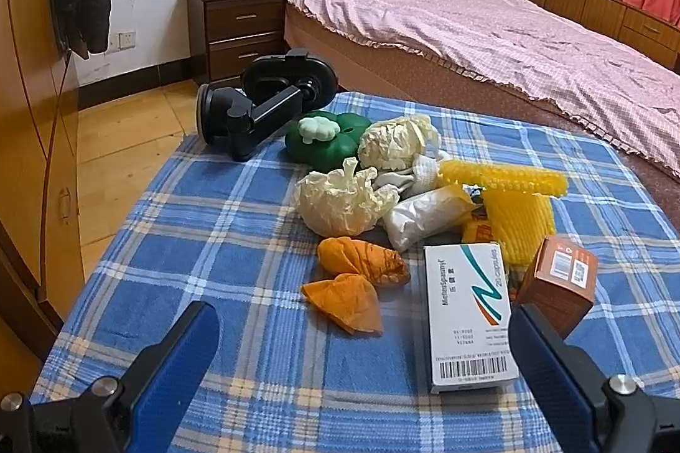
What's the actual width across the white plastic bag located at 337,202 (meters)? A rough figure will do. Answer: Roughly 0.06 metres.
From the camera's point of view, which is nearer: the green toy located at 326,157 or the white plastic bag located at 337,202? Answer: The white plastic bag.
If I drew a straight line from the brown carton located at 558,284 to the green toy located at 326,157, how long would it be (meters)? A rough figure will do. Answer: Roughly 0.22 metres.
